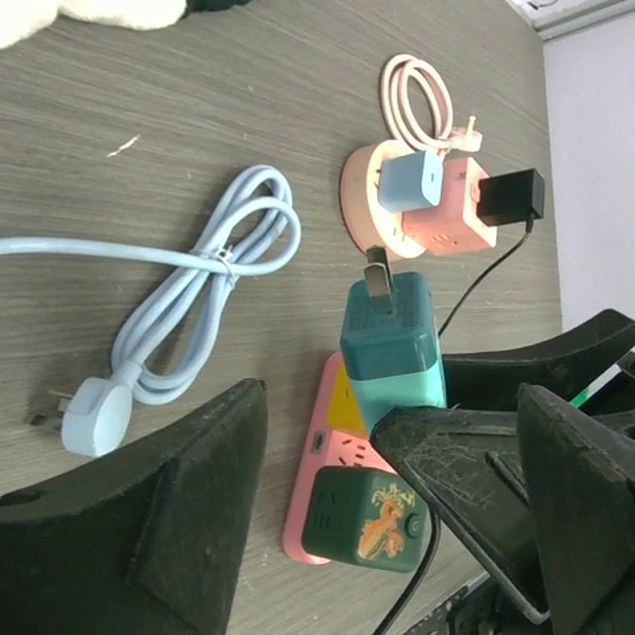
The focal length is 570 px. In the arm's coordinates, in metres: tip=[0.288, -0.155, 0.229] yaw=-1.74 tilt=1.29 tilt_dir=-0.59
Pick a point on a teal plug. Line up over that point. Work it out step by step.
Teal plug: pixel (389, 338)
Where the gripper would land: (34, 409)
Gap right in the image ≈ 0.006 m
Gap up in the image ≈ 0.015 m
Image right, in the arm's axes = (cos(yaw), sin(yaw)) = (cos(-1.74), sin(-1.74)) = (-0.168, -0.986)
Image up, in the arm's axes = (-sin(yaw), cos(yaw)) = (0.986, -0.168)
Move = gap right * image right + gap up * image up = 0.006 * (-0.168, -0.986) + 0.015 * (0.986, -0.168) = (0.014, -0.008) m
Target = tip + move = (0.288, -0.155) + (0.014, -0.008) = (0.302, -0.163) m
Distance to move = sqrt(0.014^2 + (-0.008)^2) = 0.016 m
Lined up already (within 0.02 m)? 0.016 < 0.02, so yes
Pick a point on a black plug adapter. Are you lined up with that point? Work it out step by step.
Black plug adapter: pixel (509, 204)
Where the gripper would land: (34, 409)
Gap right in the image ≈ 0.281 m
Gap up in the image ≈ 0.169 m
Image right, in the arm's axes = (cos(yaw), sin(yaw)) = (cos(-1.74), sin(-1.74)) = (-0.168, -0.986)
Image up, in the arm's axes = (-sin(yaw), cos(yaw)) = (0.986, -0.168)
Move = gap right * image right + gap up * image up = 0.281 * (-0.168, -0.986) + 0.169 * (0.986, -0.168) = (0.119, -0.305) m
Target = tip + move = (0.288, -0.155) + (0.119, -0.305) = (0.407, -0.460) m
Distance to move = sqrt(0.119^2 + (-0.305)^2) = 0.327 m
Lined up (within 0.02 m)? 0.327 >= 0.02, so no
